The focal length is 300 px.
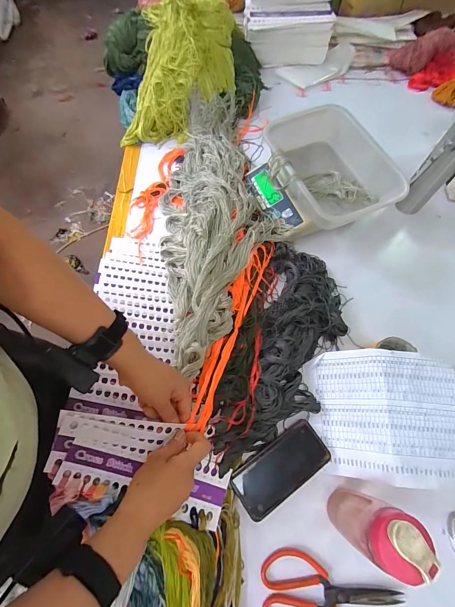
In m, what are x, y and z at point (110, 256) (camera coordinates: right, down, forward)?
(-0.240, -0.096, 0.610)

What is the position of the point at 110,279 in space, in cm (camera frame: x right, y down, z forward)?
(-23.0, -4.8, 58.1)

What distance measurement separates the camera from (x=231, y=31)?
78.2 centimetres

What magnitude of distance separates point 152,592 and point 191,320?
0.378m

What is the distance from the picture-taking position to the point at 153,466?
380 mm

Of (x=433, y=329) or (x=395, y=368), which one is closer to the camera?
(x=395, y=368)

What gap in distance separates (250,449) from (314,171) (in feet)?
1.916

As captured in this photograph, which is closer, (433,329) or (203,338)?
(203,338)

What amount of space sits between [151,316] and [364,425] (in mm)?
420

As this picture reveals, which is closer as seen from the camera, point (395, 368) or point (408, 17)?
point (395, 368)

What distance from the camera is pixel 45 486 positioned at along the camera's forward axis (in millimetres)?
433

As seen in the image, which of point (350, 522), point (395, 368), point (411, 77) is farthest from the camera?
point (411, 77)

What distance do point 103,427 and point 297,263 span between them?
469 millimetres

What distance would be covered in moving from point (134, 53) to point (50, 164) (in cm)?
112.3

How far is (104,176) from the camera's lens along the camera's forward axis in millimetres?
1542

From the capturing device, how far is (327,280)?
2.037 ft

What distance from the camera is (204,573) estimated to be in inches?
16.18

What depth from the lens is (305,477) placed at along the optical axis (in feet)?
1.618

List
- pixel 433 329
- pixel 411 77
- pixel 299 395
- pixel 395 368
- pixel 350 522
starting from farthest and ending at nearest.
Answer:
pixel 411 77
pixel 433 329
pixel 299 395
pixel 395 368
pixel 350 522

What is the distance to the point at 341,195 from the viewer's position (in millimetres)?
620

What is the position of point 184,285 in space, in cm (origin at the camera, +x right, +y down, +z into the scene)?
(-8.4, -3.6, 58.3)

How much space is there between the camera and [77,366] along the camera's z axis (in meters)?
0.379

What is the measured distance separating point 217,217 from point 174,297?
0.624 feet
